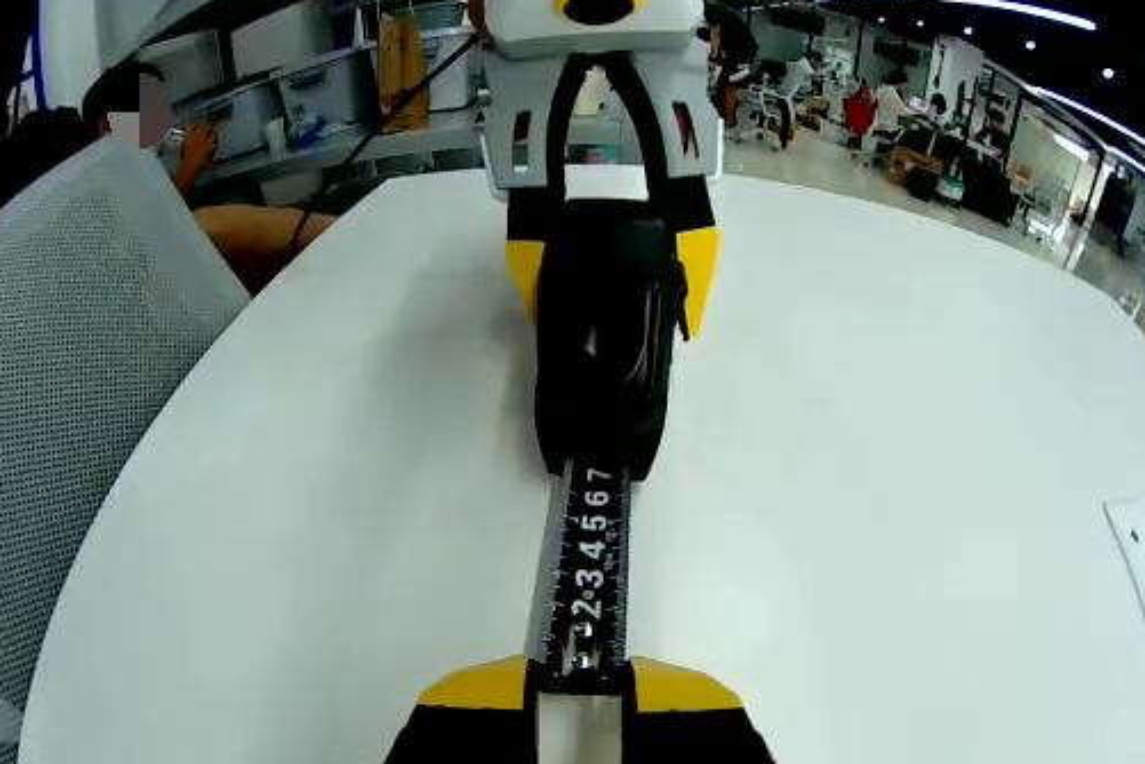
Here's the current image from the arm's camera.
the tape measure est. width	2.2 centimetres
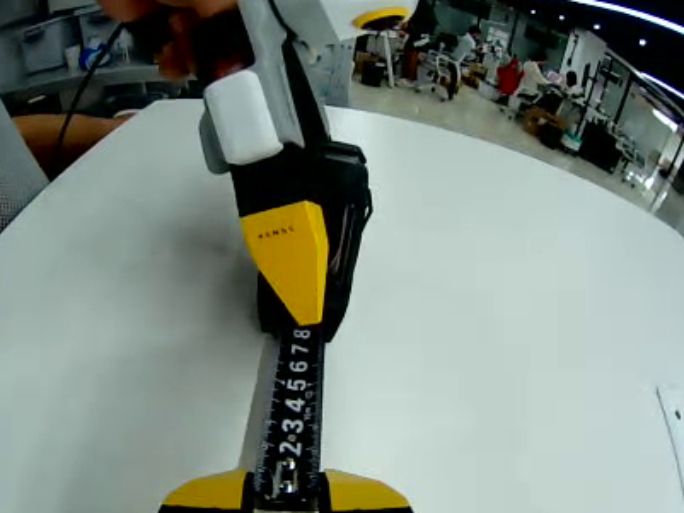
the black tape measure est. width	2.1 centimetres
